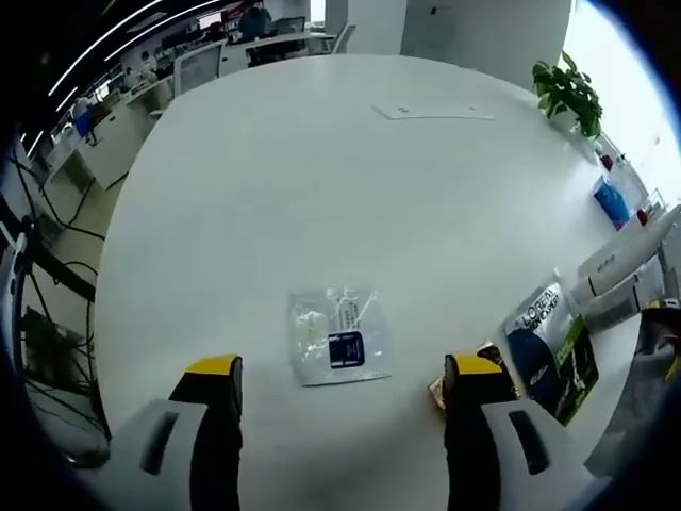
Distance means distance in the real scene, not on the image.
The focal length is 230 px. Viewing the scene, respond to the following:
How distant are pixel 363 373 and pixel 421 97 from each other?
0.470 meters

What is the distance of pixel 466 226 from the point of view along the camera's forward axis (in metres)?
0.188

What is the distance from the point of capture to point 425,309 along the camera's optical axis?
0.150m

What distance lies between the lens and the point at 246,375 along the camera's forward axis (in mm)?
125

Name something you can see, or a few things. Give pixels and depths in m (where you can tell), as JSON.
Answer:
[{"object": "crinkled gold foil sachet", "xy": [439, 391]}, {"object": "dark blue label", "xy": [339, 335], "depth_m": 0.141}, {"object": "large round white table", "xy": [319, 191], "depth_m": 0.203}]

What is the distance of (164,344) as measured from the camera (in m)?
0.128

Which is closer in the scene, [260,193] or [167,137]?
[260,193]

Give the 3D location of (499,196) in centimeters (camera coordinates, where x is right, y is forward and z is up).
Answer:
(18.2, 21.3, 6.9)

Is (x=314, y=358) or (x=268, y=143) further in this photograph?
(x=268, y=143)

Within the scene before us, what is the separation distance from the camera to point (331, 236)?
179 millimetres

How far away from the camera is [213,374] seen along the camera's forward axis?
76 mm

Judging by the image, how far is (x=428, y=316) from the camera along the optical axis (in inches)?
5.79

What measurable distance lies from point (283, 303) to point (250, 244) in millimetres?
60

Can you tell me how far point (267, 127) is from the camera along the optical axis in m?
0.270

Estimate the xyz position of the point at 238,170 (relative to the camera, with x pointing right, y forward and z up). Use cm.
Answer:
(-11.9, 22.1, 9.5)

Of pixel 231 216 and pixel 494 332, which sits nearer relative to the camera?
pixel 494 332

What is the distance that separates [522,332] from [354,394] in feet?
0.471

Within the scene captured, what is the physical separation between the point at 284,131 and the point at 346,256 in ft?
0.675
